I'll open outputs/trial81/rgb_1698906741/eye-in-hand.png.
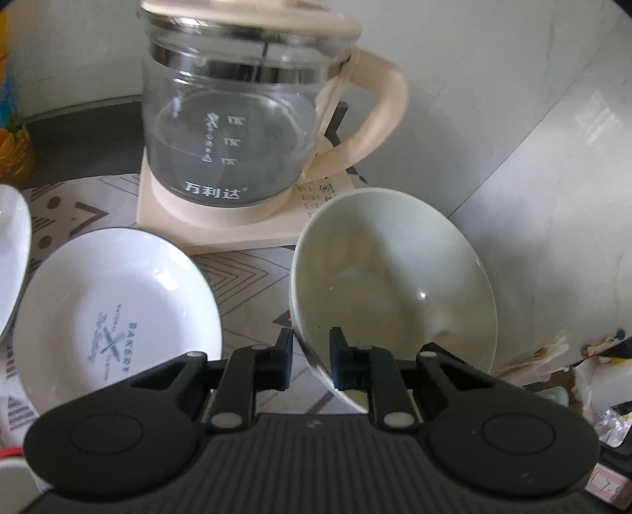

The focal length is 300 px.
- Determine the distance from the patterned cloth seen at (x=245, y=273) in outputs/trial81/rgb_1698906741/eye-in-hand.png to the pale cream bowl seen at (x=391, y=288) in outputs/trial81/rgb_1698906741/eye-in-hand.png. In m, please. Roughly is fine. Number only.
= 0.13
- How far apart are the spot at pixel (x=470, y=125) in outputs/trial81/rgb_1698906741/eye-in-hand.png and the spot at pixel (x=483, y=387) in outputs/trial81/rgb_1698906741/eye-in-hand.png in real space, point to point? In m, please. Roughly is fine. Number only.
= 0.61
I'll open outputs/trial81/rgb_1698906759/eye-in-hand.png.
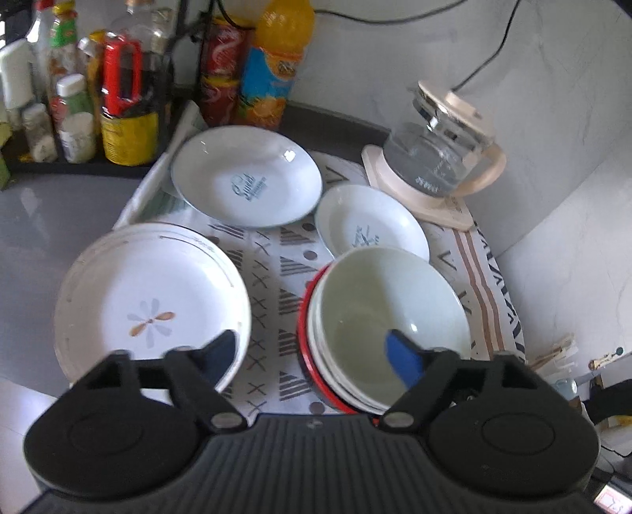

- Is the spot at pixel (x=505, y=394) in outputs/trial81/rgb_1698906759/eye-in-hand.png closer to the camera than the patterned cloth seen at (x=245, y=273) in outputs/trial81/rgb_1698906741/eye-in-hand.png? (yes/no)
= yes
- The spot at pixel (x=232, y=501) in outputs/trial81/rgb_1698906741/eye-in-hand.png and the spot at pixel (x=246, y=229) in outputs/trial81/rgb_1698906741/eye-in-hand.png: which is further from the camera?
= spot at pixel (x=246, y=229) in outputs/trial81/rgb_1698906741/eye-in-hand.png
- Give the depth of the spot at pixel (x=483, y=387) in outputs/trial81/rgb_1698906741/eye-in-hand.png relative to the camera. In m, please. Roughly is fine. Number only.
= 0.07
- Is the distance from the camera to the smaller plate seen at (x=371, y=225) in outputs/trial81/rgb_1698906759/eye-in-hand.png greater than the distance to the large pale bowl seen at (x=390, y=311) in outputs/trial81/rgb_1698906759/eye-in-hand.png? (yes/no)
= yes
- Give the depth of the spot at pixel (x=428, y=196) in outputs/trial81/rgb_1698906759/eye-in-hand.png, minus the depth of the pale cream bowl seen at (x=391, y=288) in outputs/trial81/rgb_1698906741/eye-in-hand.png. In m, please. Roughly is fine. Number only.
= 0.23
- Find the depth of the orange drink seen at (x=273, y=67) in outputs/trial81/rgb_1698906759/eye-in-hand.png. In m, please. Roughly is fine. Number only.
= 0.35
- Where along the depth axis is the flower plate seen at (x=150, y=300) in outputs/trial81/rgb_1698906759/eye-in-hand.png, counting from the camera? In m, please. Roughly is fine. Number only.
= 0.27
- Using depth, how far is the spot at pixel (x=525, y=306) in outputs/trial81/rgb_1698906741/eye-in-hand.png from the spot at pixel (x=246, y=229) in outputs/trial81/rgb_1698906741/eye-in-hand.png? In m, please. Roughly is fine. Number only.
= 0.79
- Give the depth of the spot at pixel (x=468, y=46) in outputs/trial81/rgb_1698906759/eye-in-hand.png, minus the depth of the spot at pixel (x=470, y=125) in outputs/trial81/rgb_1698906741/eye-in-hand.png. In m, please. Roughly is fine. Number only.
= -0.12
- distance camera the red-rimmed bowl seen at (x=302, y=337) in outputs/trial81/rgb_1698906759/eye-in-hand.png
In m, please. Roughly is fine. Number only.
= 0.23
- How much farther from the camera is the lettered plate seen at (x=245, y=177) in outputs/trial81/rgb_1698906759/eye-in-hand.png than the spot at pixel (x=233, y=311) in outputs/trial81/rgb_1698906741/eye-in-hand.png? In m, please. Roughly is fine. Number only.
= 0.17
